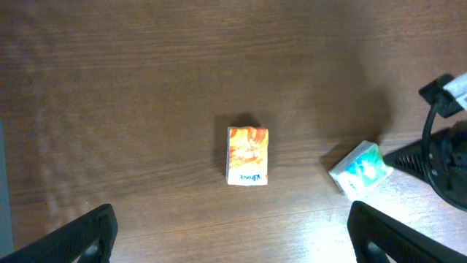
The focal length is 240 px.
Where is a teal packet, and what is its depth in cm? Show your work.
Position in the image: (362, 170)
Opposite edges: (341, 189), (381, 154)
Apparent size = √((381 − 341)² + (189 − 154)²) = 53 px
Real size ≈ 7.4 cm
Depth = focal length × real size / apparent size = 240 × 7.4 / 53 = 33.5 cm
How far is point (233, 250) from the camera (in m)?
0.343
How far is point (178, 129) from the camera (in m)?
0.328
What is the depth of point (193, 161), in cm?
33.2
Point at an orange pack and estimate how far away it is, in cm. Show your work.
Position in the image: (249, 138)
Opposite edges: (247, 185), (248, 127)
Apparent size = √((248 − 247)² + (185 − 127)²) = 58 px
Real size ≈ 7.5 cm
Depth = focal length × real size / apparent size = 240 × 7.5 / 58 = 31.0 cm
